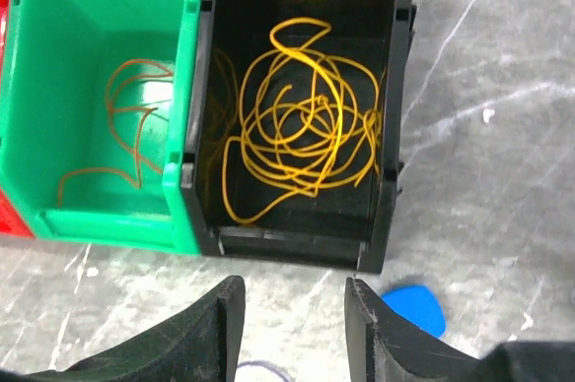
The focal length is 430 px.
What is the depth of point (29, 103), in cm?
26.8
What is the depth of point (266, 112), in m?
0.306
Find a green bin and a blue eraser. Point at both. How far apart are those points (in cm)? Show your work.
Green bin: at (71, 36), depth ~ 29.9 cm
Blue eraser: at (411, 300), depth ~ 28.2 cm
Gap in the image plane ~ 29.8 cm
Depth gap = 29.9 - 28.2 = 1.7 cm
Straight-line distance = sqrt(gap in the image plane**2 + depth gap**2) = sqrt(29.8**2 + 1.7**2) = 29.8 cm
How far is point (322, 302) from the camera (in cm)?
30.8
